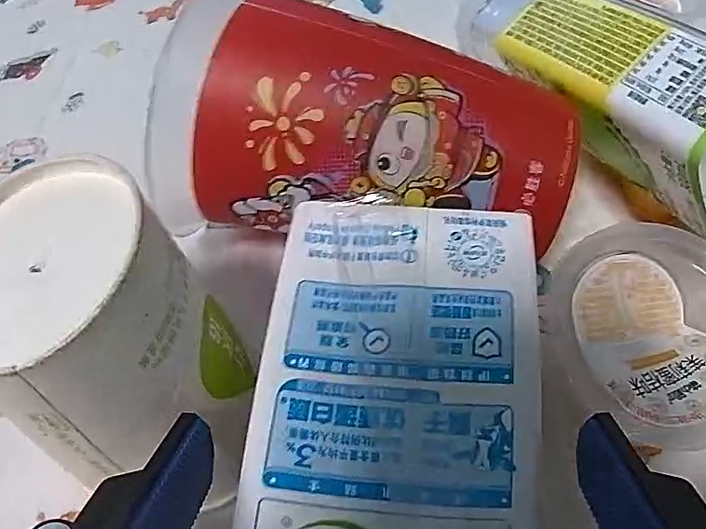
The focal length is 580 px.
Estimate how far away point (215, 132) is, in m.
0.141
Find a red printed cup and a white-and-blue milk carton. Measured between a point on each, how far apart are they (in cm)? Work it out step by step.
Red printed cup: at (383, 114), depth ≈ 14.3 cm
White-and-blue milk carton: at (392, 328), depth ≈ 13.0 cm
Difference in the image plane ≈ 5.3 cm
Depth difference = 14.3 - 13.0 = 1.3 cm
Straight-line distance = √(difference in the image plane² + depth difference²) = √(5.3² + 1.3²) = 5.5 cm
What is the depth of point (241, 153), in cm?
14.4
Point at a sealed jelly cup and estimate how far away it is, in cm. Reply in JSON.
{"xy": [662, 337], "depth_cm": 15.2}
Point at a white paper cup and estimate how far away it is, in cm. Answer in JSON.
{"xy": [57, 281], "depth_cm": 9.2}
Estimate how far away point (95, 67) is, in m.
0.269
